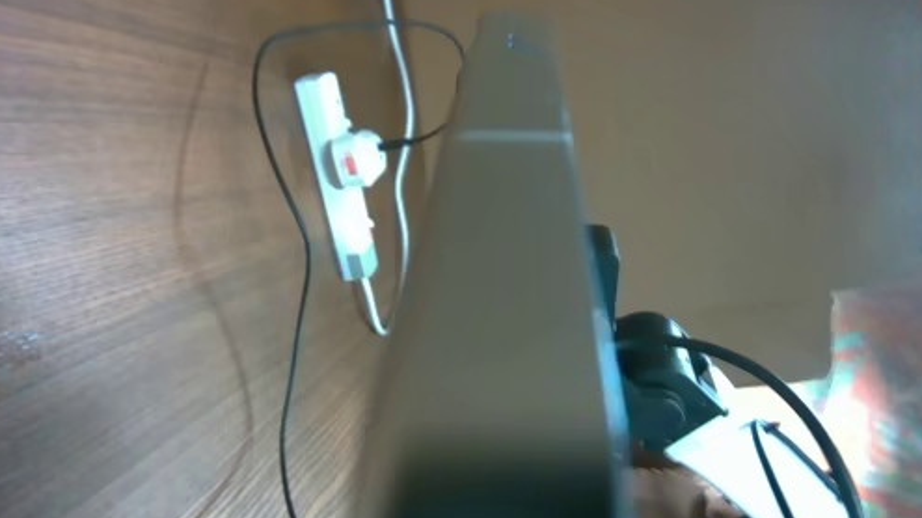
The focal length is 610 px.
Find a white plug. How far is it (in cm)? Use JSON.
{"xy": [347, 155], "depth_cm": 55.9}
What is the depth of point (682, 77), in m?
0.933
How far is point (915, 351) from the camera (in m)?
2.458
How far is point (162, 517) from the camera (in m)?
0.342
